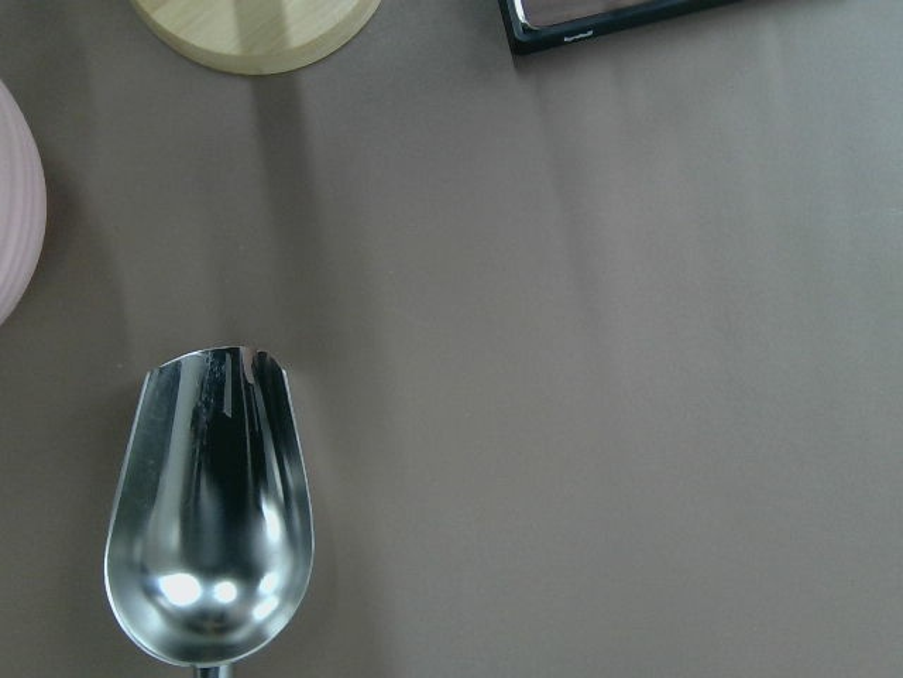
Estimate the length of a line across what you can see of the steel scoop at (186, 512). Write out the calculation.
Actual size: about 9.3 cm
Edge pixels: (113, 512), (309, 512)
Apparent size = 309 - 113 = 196 px
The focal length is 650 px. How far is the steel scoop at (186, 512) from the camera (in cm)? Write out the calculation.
Depth = focal length * actual size / apparent size = 650 * 9.3 / 196 = 30.8 cm
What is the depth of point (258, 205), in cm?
35.2
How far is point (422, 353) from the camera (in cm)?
35.1
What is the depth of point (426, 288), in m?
0.35
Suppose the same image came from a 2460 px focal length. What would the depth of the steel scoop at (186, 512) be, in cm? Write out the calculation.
Depth = focal length * actual size / apparent size = 2460 * 9.3 / 196 = 116.7 cm
